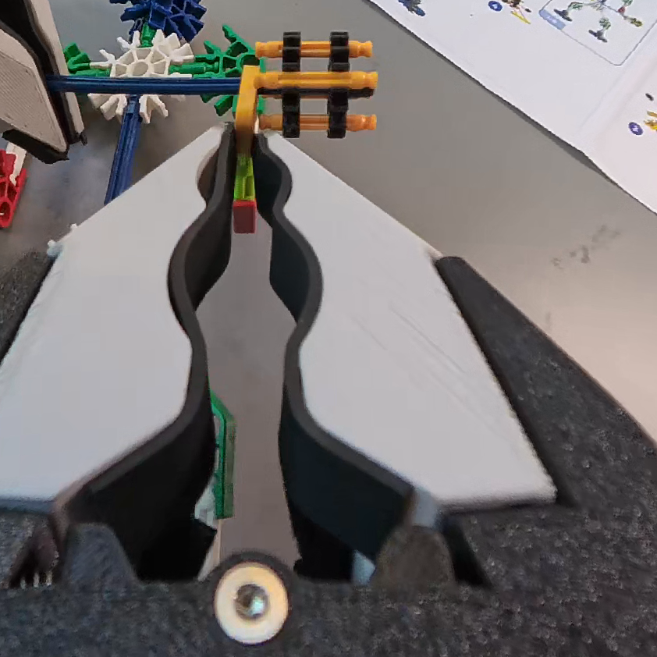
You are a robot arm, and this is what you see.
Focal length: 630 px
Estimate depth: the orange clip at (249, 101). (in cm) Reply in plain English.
12.7 cm from the camera.
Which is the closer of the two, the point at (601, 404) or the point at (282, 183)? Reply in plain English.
It looks like the point at (601, 404) is nearer.
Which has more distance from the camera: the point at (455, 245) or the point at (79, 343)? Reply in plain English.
I'd go with the point at (455, 245).
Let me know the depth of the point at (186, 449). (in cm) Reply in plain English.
Estimated at 7.3 cm.
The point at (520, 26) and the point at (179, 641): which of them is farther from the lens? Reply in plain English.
That would be the point at (520, 26).
